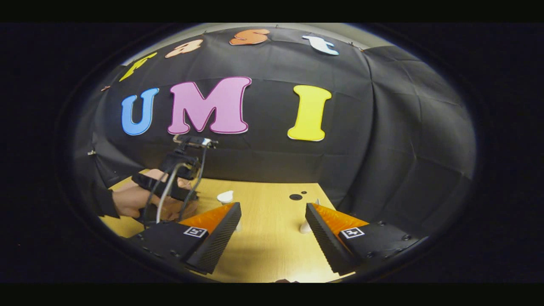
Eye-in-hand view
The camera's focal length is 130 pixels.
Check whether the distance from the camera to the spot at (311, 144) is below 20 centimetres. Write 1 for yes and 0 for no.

0

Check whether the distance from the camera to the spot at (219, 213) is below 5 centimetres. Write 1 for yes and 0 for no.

0

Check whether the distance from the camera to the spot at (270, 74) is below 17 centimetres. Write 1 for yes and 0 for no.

0

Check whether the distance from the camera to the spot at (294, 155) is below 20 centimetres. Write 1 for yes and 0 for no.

0

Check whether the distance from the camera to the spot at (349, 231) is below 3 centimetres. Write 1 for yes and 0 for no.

0

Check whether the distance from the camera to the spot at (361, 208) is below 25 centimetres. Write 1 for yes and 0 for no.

0

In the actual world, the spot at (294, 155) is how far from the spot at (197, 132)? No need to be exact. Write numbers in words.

Forty-three centimetres.

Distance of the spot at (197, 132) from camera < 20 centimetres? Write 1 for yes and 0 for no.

0

